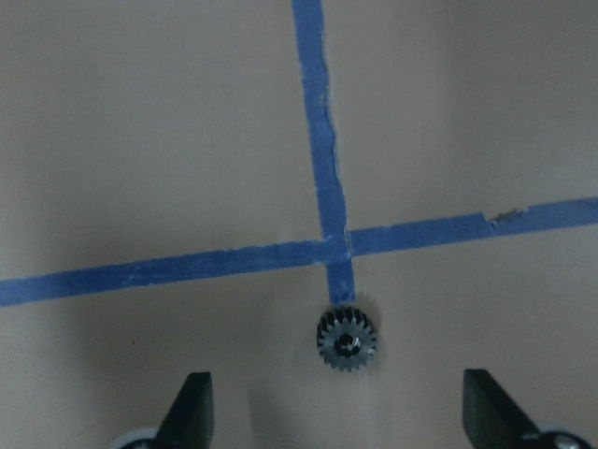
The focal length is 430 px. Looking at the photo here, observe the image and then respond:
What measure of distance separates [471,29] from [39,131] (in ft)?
0.50

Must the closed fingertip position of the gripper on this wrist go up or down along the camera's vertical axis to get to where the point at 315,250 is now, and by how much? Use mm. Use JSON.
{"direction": "up", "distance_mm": 49}

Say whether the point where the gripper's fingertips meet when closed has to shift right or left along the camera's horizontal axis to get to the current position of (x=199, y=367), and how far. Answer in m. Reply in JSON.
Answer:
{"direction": "left", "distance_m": 0.053}

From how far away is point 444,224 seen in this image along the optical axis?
15.9 cm

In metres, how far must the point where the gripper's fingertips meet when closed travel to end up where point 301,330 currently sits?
0.02

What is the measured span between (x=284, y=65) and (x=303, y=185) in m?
0.04

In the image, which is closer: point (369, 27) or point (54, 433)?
point (369, 27)

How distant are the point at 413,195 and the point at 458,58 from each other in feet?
0.16

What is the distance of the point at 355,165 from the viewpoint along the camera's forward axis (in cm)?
15.5

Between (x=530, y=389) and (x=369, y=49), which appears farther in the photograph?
(x=530, y=389)

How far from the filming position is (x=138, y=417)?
6.90 inches

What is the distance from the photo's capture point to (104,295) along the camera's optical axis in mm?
165

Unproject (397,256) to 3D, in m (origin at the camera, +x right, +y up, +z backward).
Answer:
(0.036, -0.011, -0.162)

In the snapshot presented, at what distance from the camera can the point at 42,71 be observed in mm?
149

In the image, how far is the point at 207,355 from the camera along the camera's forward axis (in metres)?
0.17

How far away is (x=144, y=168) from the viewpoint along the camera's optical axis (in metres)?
0.15

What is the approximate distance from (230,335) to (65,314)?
64 mm

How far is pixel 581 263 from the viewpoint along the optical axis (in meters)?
0.16

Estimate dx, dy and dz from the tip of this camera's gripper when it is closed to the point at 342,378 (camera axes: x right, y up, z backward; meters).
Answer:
(0.004, -0.003, -0.012)

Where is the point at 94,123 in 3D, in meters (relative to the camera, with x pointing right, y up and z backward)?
(-0.073, 0.036, -0.152)

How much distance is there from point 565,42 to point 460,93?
39 mm

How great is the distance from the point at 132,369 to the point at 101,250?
49 millimetres

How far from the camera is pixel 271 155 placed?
154 mm

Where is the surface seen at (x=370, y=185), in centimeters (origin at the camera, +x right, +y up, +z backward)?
(2.5, 1.5, -15.7)

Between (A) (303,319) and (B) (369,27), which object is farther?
(A) (303,319)
